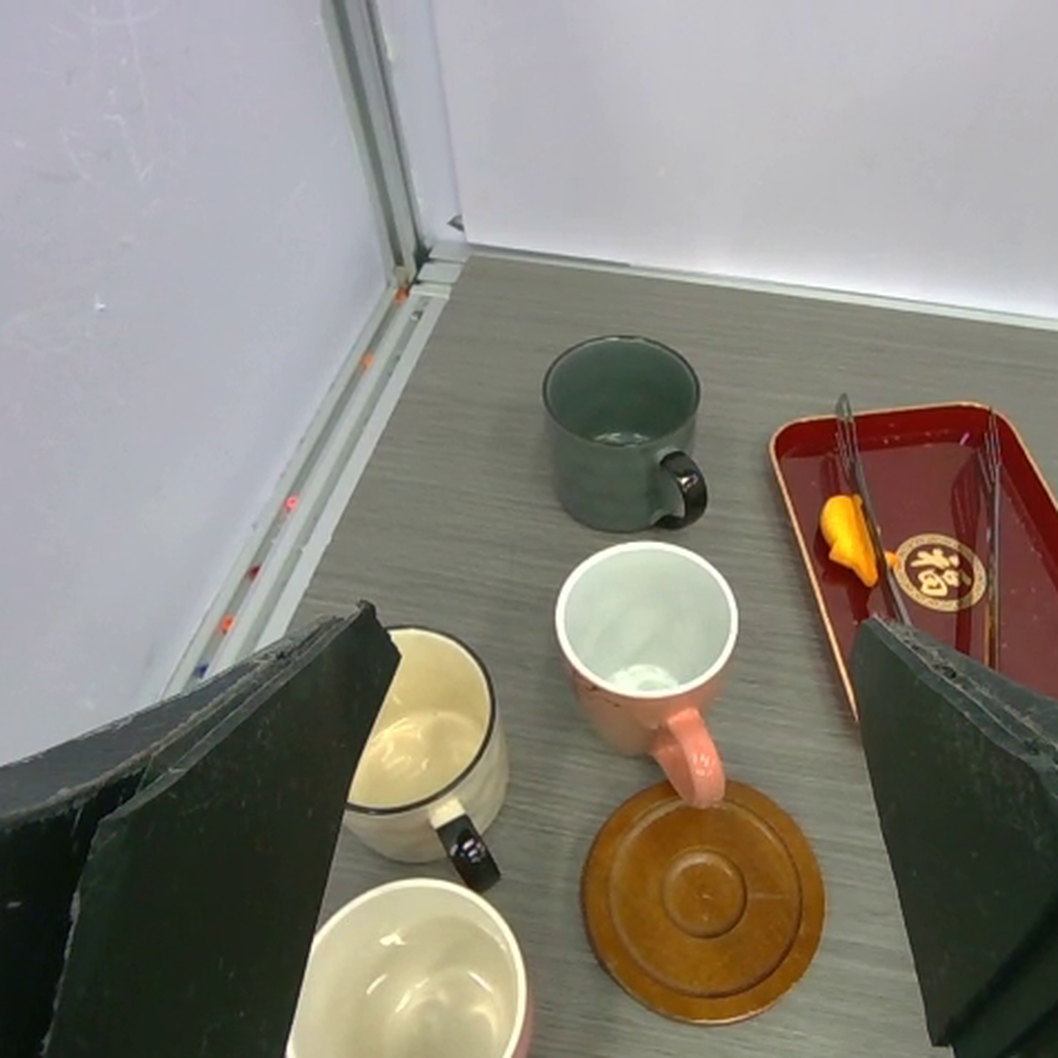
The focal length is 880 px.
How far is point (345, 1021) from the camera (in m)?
0.323
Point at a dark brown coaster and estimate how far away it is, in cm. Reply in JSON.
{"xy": [705, 901], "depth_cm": 39.7}
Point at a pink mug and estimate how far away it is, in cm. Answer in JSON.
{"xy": [645, 612], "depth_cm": 44.1}
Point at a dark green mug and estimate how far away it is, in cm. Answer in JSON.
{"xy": [621, 394], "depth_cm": 54.4}
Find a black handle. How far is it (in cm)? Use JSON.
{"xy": [467, 854], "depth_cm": 35.3}
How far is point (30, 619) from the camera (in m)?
0.410
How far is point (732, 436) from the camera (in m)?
0.592
